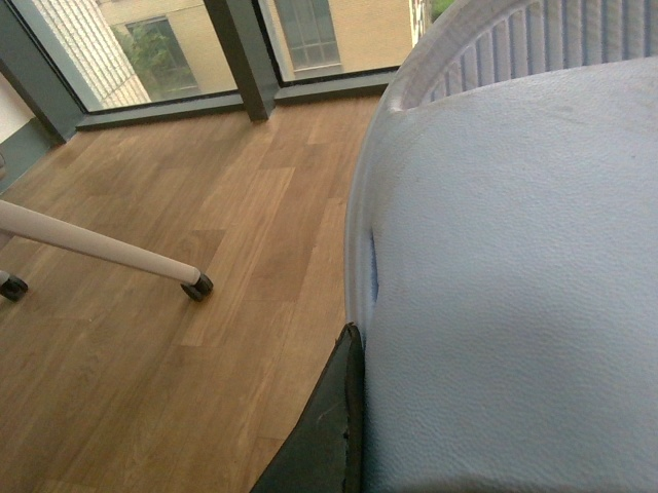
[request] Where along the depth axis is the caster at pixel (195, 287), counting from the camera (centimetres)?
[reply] 78.9 centimetres from the camera.
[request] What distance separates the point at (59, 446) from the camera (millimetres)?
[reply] It's about 663 millimetres away.
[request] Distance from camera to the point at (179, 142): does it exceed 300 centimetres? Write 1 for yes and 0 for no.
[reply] 0
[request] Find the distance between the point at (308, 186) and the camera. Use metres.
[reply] It's about 0.977 metres away.
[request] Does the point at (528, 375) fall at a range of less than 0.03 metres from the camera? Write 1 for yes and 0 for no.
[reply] 0
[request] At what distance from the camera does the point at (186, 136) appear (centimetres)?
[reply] 135.1 centimetres or so.
